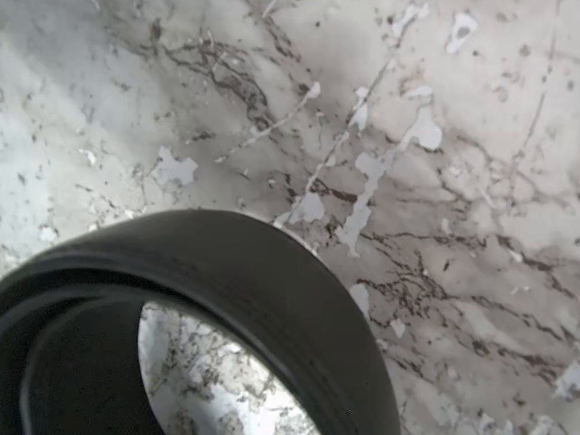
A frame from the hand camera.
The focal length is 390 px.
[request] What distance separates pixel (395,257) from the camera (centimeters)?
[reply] roughly 10.7 centimetres
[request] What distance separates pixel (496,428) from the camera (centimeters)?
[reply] roughly 9.6 centimetres
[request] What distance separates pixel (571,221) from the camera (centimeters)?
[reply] roughly 8.8 centimetres
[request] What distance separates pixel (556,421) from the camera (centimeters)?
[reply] roughly 8.9 centimetres
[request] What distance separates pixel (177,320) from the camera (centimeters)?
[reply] roughly 13.7 centimetres
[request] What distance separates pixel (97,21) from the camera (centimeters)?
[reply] roughly 14.7 centimetres
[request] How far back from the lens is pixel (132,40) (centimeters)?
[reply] roughly 14.2 centimetres
